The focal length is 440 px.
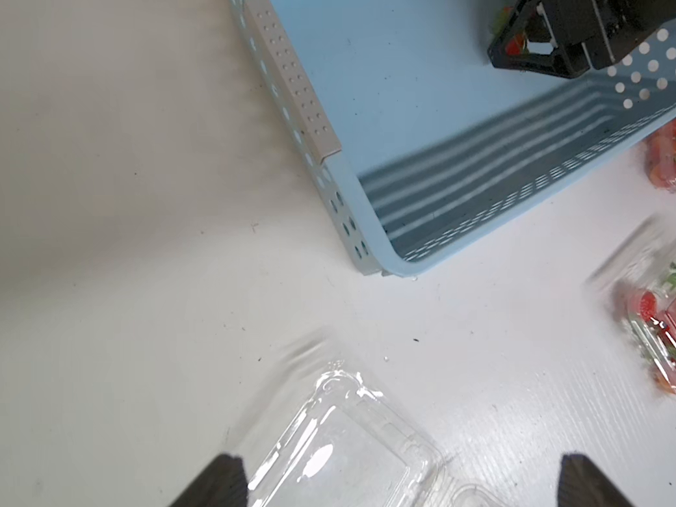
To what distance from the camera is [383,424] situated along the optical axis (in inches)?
10.60

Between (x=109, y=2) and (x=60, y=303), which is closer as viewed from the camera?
(x=60, y=303)

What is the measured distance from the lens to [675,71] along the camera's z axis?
0.287 meters

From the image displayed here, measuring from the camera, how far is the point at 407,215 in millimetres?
293

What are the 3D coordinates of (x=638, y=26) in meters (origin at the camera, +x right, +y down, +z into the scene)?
(0.186, -0.131, 0.237)

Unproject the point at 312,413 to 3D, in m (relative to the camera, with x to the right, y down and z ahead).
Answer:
(-0.012, 0.086, 0.262)

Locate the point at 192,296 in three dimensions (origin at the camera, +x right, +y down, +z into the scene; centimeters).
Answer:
(-7.8, 2.2, 26.0)

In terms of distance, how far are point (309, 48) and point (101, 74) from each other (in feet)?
0.406

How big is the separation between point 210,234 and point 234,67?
103 millimetres

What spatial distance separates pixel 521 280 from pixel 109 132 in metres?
0.277

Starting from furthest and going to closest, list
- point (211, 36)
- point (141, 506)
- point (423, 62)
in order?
point (423, 62)
point (211, 36)
point (141, 506)

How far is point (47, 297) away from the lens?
0.247 metres

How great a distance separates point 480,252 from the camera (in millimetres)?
302

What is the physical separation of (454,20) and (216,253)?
0.243 metres

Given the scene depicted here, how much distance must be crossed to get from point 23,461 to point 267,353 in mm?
116

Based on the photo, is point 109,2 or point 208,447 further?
point 109,2

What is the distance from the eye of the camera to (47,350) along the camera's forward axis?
0.244m

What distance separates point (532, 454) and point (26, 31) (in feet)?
1.277

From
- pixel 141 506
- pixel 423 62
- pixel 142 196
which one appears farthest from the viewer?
pixel 423 62

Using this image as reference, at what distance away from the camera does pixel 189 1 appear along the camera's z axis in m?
0.287

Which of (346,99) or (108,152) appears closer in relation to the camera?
(108,152)

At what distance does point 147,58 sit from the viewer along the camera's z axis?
0.276m

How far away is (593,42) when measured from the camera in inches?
9.65
